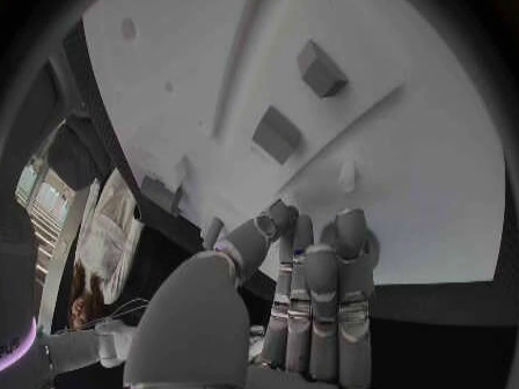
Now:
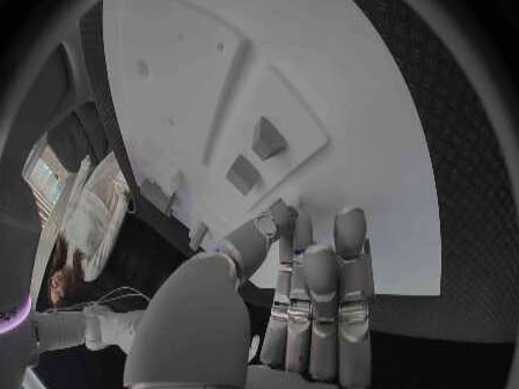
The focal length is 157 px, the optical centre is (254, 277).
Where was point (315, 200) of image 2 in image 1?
[374, 168]
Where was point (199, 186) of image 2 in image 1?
[211, 172]
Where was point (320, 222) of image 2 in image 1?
[376, 199]
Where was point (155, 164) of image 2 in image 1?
[154, 154]
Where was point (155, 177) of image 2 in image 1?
[156, 171]
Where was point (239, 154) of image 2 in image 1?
[269, 107]
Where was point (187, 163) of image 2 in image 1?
[193, 143]
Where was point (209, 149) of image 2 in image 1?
[221, 114]
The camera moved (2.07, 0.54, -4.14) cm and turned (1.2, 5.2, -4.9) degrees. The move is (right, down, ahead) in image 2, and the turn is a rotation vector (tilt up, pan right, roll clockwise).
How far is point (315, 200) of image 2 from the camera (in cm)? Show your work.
Match in image 1: (374, 168)
Lens distortion: too large to triangulate
Estimated depth ≈ 12.2 cm
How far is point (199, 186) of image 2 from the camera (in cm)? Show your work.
Match in image 1: (211, 172)
Lens distortion: too large to triangulate
Estimated depth ≈ 18.9 cm
